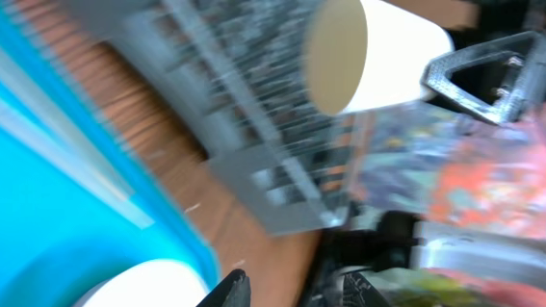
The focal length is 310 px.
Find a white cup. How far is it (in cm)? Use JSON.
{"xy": [372, 43], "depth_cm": 17.4}
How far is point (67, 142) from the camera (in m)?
0.244
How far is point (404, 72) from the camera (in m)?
0.194
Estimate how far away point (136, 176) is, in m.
0.279
